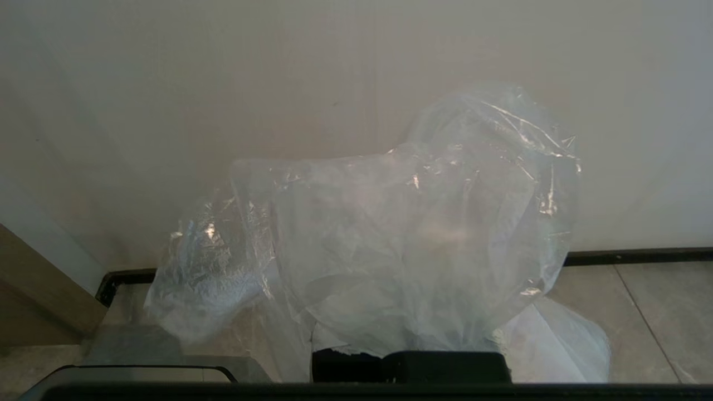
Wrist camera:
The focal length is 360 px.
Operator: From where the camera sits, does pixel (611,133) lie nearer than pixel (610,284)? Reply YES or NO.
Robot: YES.
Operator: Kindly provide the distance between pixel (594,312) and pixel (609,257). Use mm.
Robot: 162 millimeters.
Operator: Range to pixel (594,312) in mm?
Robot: 767 millimeters.
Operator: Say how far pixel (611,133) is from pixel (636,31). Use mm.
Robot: 174 millimeters.
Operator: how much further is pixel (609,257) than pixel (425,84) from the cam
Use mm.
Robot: 332 millimeters.
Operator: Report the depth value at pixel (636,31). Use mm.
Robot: 466 millimeters.
